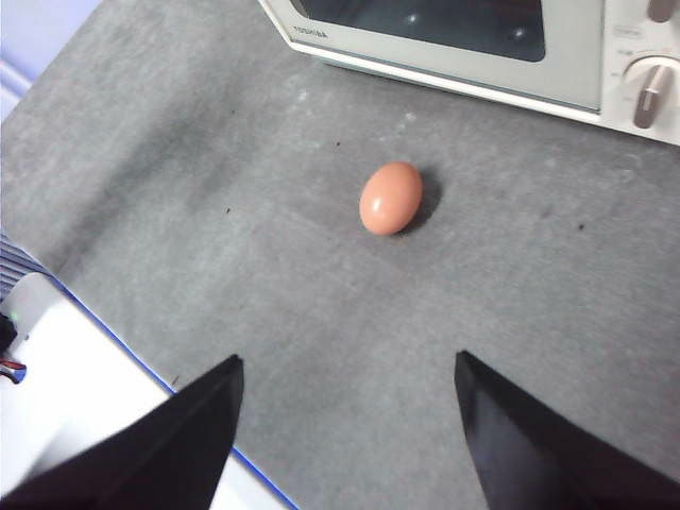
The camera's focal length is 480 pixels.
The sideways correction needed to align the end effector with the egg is 3.0 centimeters right.
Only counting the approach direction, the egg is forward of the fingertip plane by 22.9 centimeters.
